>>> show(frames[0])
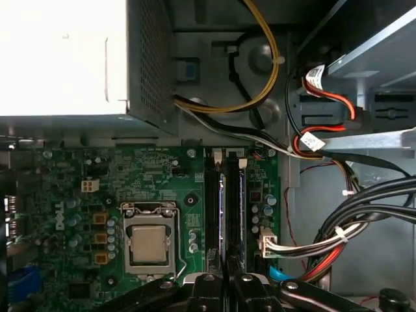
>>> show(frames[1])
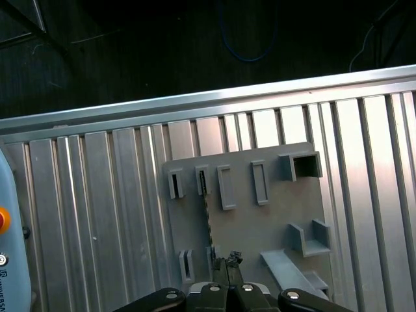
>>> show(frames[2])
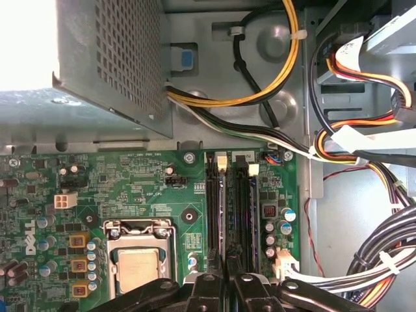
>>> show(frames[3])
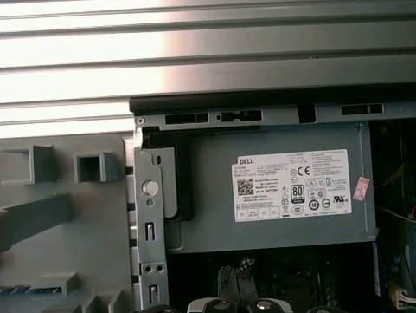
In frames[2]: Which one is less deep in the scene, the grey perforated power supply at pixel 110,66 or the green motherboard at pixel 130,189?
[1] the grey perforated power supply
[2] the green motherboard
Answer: 1
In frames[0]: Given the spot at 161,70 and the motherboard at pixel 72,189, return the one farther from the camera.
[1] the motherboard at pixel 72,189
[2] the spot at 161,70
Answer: 1
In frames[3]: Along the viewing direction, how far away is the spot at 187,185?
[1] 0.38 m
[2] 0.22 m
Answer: 2
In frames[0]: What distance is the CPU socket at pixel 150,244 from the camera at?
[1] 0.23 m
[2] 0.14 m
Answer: 1
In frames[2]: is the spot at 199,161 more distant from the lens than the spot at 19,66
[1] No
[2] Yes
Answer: 2
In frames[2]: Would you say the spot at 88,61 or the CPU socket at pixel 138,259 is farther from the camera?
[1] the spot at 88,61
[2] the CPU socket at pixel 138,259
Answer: 2
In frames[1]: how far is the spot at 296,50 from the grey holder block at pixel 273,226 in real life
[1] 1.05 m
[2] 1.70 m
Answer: 1
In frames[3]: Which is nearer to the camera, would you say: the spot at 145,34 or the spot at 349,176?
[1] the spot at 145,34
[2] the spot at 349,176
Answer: 2
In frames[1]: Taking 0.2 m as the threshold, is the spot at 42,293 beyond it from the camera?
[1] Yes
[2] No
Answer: 1
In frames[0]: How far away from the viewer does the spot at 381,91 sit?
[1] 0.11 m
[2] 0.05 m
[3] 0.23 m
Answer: 3
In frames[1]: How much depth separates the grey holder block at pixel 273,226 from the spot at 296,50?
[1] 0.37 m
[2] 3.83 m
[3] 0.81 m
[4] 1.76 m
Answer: 3
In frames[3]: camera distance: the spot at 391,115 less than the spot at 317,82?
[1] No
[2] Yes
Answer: 2
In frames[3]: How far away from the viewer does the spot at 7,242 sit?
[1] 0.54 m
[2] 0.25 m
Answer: 2
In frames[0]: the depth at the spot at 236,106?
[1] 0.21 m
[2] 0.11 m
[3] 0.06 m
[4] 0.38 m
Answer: 1
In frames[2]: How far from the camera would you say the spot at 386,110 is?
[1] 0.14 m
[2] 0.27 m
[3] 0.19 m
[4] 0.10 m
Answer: 3
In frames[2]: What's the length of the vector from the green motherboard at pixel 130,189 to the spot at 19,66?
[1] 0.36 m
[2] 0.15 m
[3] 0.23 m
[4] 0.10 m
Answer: 2
